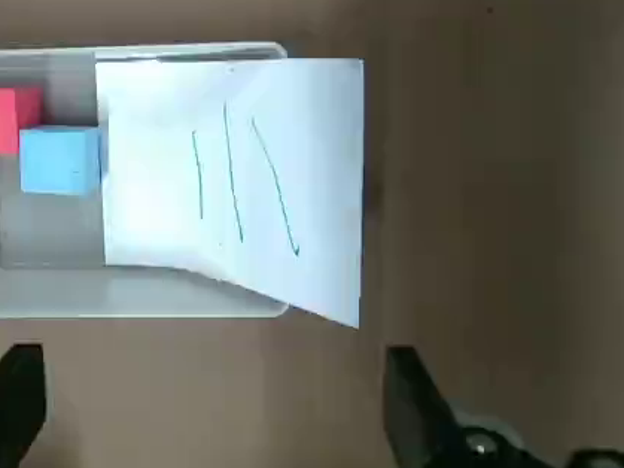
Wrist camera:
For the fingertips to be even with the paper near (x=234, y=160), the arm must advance 0.41 m.
